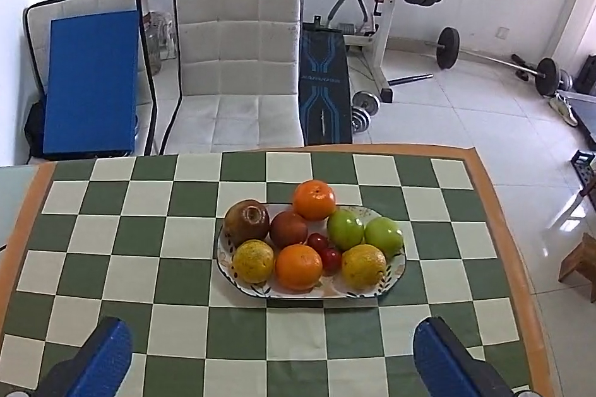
Operator: Under the convention that brightness falls off with distance from the lens in a depth image, which object shows up more dimly, the white chair at pixel (237,67) or the brown fruit at pixel (247,221)? Answer in JSON.
Robot: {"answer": "the white chair"}
Operator: If a second camera were placed far out along the first camera's view direction, facing back at it, which object would it see as closer, the brown fruit at pixel (247,221) or the white chair at pixel (237,67)? Answer in JSON.
Robot: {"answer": "the white chair"}
